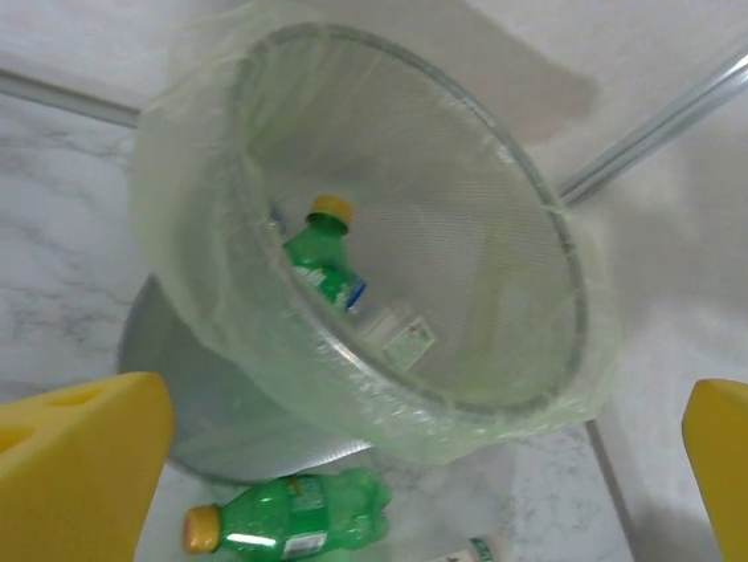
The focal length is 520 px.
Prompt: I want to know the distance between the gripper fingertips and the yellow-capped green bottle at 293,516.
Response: around 0.341 meters

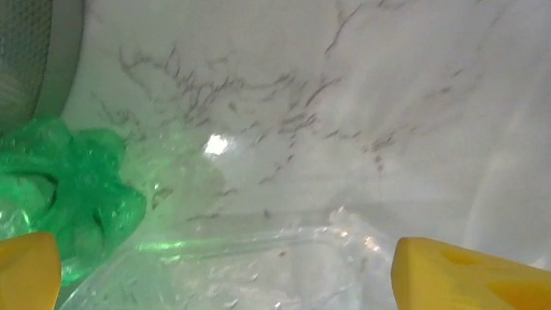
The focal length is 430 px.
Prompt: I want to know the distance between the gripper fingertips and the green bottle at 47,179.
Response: around 0.080 meters

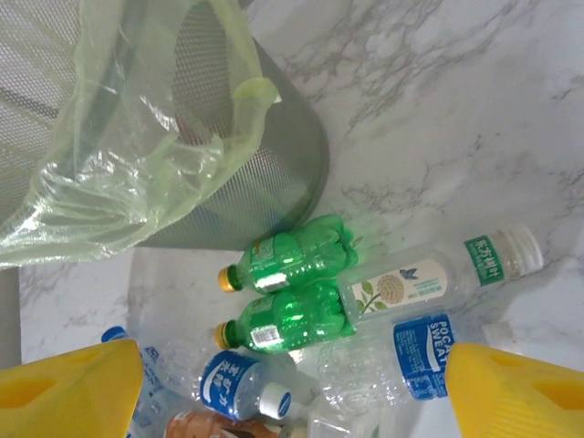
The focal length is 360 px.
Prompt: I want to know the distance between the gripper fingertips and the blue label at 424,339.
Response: around 0.226 meters

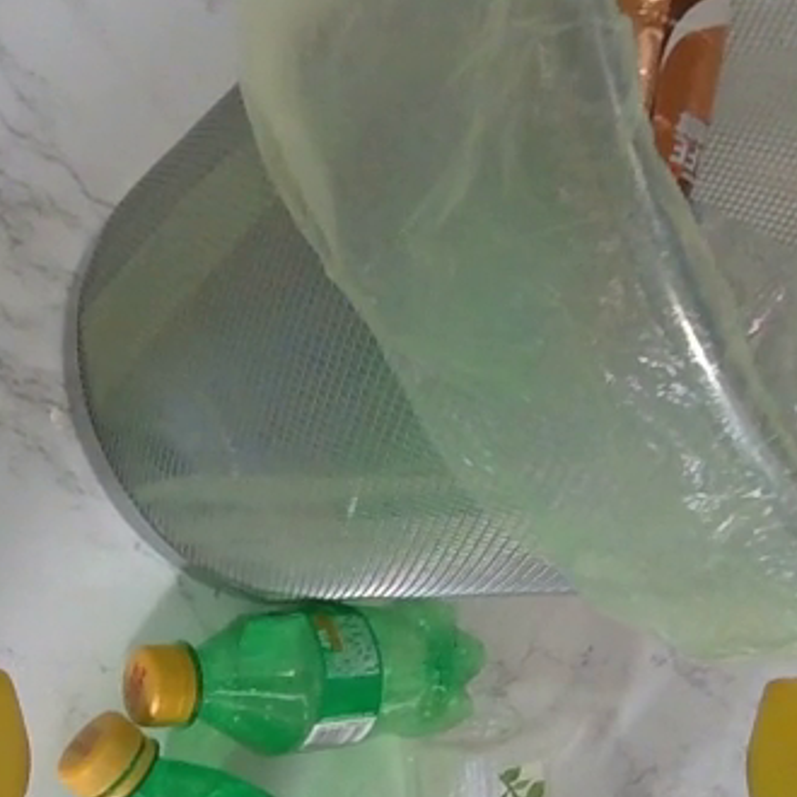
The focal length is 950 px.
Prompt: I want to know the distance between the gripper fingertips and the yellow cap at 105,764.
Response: around 0.260 meters

